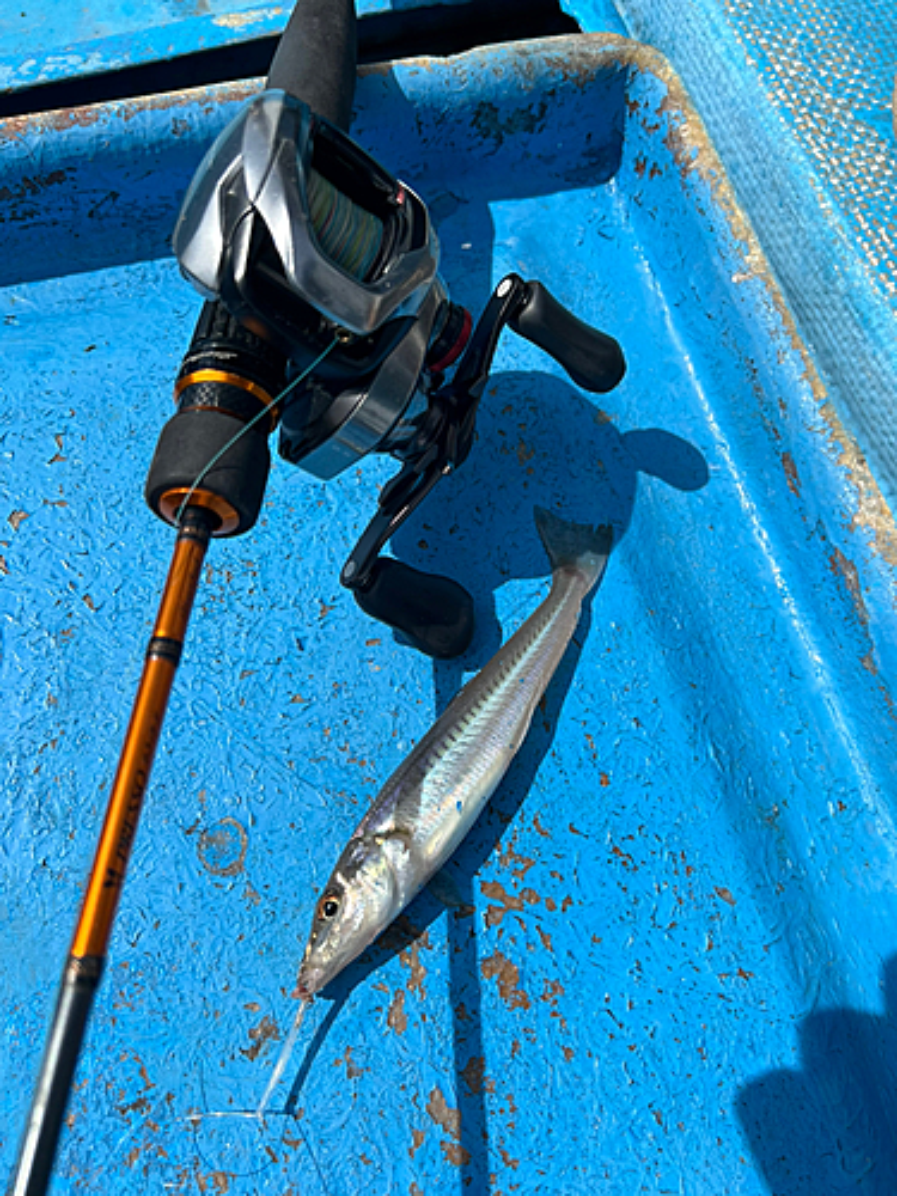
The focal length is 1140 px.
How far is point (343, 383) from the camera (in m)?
0.440
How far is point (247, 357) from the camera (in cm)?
41.1
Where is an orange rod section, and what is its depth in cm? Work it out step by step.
Location: (139, 754)
Endpoints: (87, 955), (192, 539)
Apparent size = sqrt((192 - 87)^2 + (955 - 539)^2) = 429 px
Actual size ≈ 13.0 cm
Depth = focal length * actual size / apparent size = 1140 * 13.0 / 429 = 34.5 cm
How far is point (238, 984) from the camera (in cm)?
51.0
